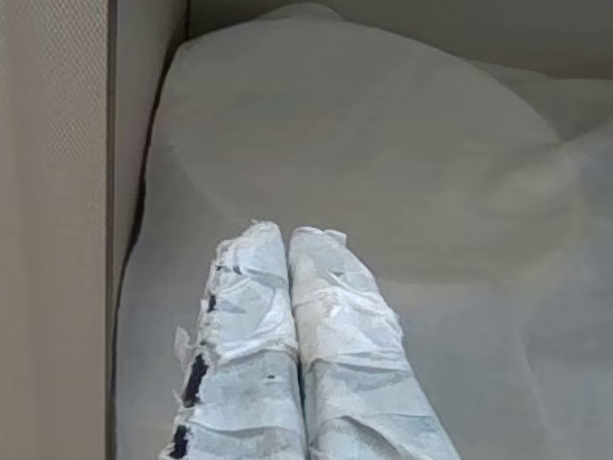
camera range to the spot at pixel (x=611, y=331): 42.3 cm
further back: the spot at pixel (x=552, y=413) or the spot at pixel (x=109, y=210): the spot at pixel (x=552, y=413)
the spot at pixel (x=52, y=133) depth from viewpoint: 28.4 cm
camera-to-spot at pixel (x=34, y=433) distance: 38.5 cm
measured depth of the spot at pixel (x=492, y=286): 41.7 cm
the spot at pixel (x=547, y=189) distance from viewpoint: 50.0 cm
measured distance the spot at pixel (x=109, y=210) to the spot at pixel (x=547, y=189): 28.1 cm
